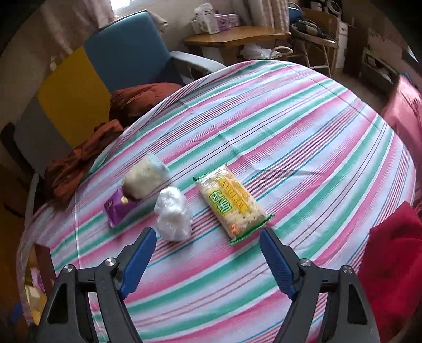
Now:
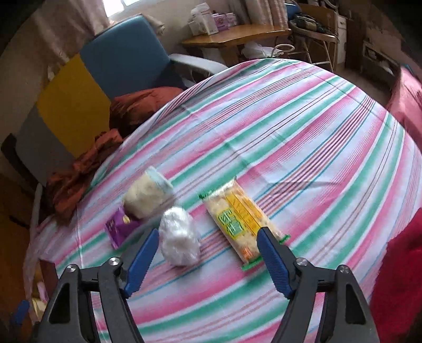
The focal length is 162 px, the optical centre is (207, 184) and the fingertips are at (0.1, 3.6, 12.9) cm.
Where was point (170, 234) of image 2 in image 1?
[165, 210]
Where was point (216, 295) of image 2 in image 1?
[205, 270]
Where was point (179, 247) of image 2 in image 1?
[173, 223]
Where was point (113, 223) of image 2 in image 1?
[111, 203]
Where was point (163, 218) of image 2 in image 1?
[159, 196]
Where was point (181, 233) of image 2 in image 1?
[175, 209]
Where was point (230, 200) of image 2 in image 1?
[220, 182]
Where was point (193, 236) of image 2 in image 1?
[186, 212]
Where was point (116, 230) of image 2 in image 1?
[114, 210]
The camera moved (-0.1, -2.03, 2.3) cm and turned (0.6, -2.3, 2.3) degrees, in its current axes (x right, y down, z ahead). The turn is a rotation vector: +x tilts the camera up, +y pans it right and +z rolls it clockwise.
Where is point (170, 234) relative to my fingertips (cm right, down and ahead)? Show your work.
In image 1: (165, 210)
Lens distortion: too large to triangulate
Depth ≈ 17.4 cm
Right of the camera ≈ -4.1 cm
Down from the camera ≈ 5.7 cm
From the fingertips = (right, down, depth) - fingertips = (-4.1, 5.7, 17.4) - (0.1, 3.6, 12.9) = (-4.2, 2.1, 4.5) cm
Is that point where the fingertips would close? no
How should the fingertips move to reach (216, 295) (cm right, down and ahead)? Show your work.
In image 1: (205, 270)
Lens distortion: too large to triangulate
Depth ≈ 15.6 cm
Right of the camera ≈ 1.1 cm
Down from the camera ≈ 12.8 cm
From the fingertips = (right, down, depth) - fingertips = (1.1, 12.8, 15.6) - (0.1, 3.6, 12.9) = (1.0, 9.2, 2.7) cm
Is that point where the fingertips would close? no
